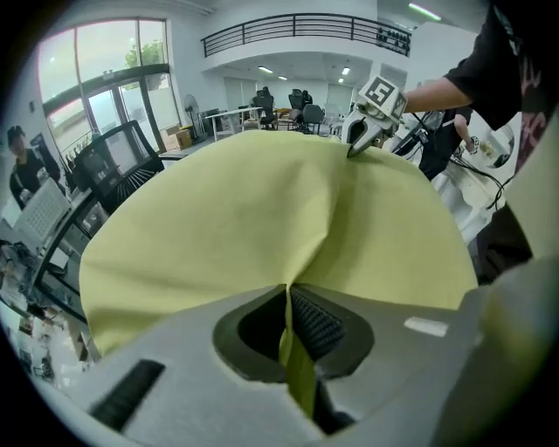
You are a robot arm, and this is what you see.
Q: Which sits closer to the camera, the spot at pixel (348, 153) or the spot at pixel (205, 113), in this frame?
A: spot at pixel (348, 153)
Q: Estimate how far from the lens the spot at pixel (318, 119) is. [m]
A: 2.46
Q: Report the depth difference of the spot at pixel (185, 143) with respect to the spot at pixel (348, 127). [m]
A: 2.59
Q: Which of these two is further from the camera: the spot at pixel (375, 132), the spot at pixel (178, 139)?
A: spot at pixel (178, 139)
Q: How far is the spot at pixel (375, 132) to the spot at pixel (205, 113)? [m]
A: 4.99
